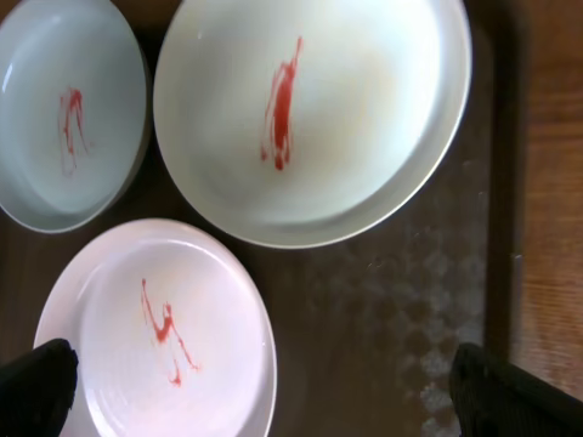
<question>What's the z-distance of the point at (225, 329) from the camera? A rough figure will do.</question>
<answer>26 cm.</answer>
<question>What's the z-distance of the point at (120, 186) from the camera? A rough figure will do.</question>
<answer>28 cm.</answer>
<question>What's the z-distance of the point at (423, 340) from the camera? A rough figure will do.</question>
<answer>22 cm.</answer>
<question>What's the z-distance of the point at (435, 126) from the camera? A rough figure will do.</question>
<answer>21 cm.</answer>
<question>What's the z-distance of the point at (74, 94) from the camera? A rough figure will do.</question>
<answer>32 cm.</answer>
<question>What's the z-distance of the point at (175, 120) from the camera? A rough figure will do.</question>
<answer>26 cm.</answer>
